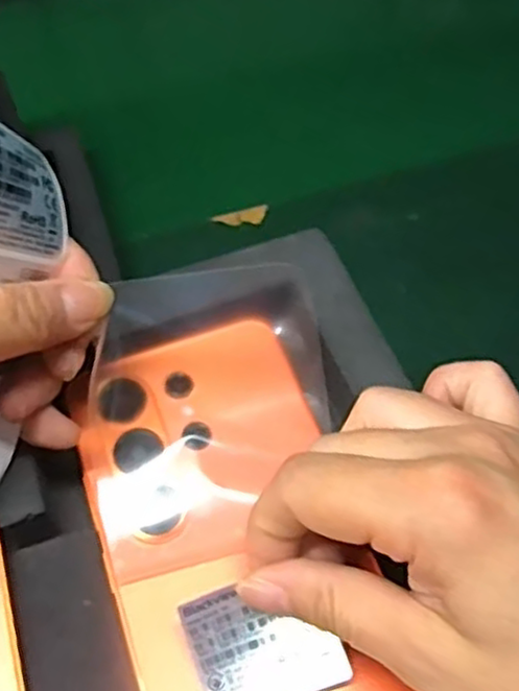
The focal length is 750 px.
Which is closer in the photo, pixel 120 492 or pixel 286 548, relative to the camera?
pixel 286 548

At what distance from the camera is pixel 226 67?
69.09 inches

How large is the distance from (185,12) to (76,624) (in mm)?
1643

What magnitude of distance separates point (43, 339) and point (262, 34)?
66.54 inches

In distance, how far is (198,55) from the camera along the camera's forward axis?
68.38 inches

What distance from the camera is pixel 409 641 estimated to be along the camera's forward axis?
178 mm

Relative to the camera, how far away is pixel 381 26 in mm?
1769

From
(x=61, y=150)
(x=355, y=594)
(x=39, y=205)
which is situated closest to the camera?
(x=355, y=594)

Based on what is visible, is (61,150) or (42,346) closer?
(42,346)

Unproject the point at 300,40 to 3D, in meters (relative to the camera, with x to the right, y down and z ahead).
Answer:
(0.091, -0.714, 1.772)

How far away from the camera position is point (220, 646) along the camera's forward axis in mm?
207

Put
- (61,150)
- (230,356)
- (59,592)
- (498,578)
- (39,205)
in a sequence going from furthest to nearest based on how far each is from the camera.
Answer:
(61,150), (230,356), (59,592), (39,205), (498,578)

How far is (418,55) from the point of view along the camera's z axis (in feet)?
5.977

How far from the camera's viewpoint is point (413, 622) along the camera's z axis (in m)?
0.179

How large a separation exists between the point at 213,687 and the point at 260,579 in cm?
3.4

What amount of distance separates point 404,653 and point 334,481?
0.145 feet

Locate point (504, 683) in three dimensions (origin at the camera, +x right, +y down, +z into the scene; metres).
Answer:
(0.053, 0.074, 0.164)

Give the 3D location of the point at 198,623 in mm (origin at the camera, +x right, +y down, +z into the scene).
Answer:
(-17, 78, 206)

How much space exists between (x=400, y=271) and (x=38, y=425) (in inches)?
11.11

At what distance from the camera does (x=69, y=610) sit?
0.229 m

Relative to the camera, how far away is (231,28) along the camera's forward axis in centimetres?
170.3

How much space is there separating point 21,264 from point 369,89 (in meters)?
1.799

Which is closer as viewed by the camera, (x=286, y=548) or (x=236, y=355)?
(x=286, y=548)
